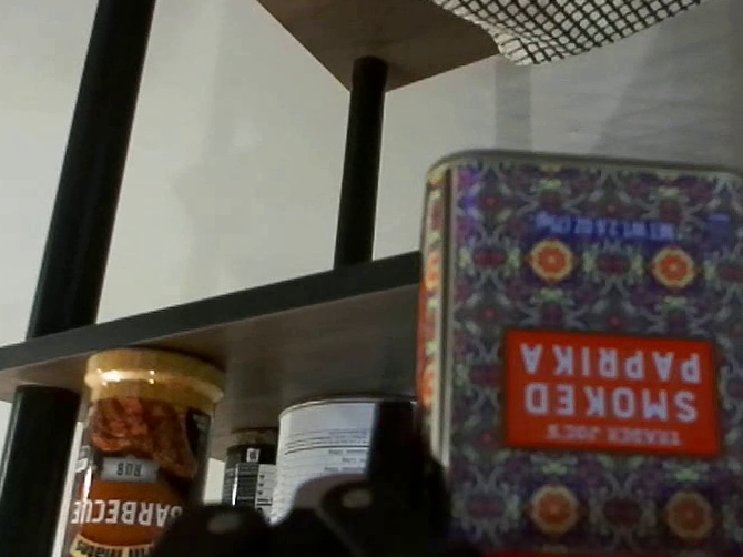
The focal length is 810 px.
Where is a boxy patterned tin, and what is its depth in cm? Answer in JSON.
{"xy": [592, 395], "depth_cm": 13.0}
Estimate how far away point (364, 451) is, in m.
0.357
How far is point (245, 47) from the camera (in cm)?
103.5
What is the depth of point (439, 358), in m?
0.132
